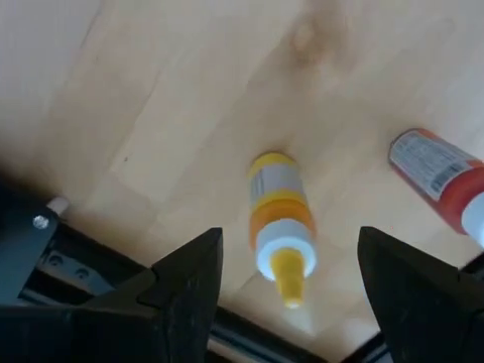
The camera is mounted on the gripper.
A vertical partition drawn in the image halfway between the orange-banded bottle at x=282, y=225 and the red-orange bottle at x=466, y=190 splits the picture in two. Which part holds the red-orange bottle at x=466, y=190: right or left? Right
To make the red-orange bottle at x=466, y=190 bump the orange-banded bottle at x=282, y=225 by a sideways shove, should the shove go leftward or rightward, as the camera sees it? Leftward
